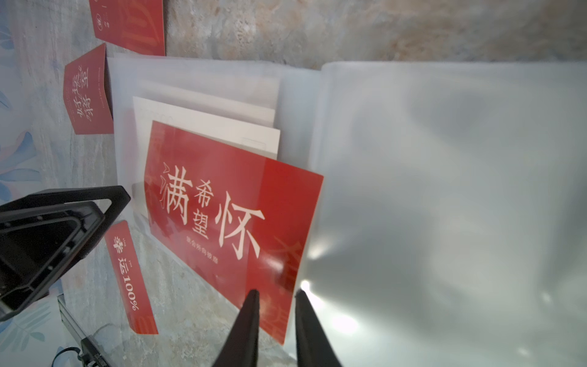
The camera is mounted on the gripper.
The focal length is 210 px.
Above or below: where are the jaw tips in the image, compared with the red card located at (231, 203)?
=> Below
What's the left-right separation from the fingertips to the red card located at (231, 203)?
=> Left: 3.0 centimetres
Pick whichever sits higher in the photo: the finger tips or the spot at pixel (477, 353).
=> The finger tips
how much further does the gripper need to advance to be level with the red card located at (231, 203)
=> 4.1 centimetres
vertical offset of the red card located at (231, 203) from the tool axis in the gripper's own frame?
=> Up: 2.4 centimetres
